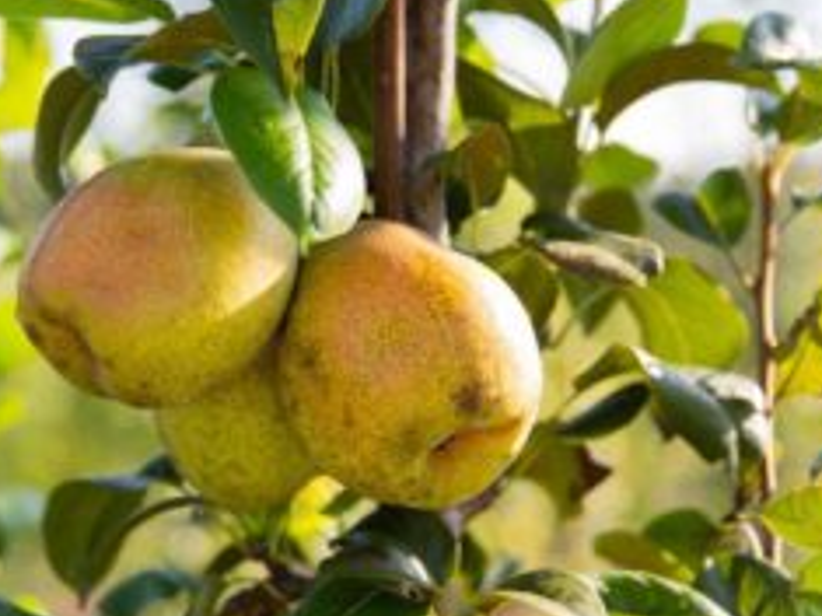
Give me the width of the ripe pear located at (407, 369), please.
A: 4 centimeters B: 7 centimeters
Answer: B
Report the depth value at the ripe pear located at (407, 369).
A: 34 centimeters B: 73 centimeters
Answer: B
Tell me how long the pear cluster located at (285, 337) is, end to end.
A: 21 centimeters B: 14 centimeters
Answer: B
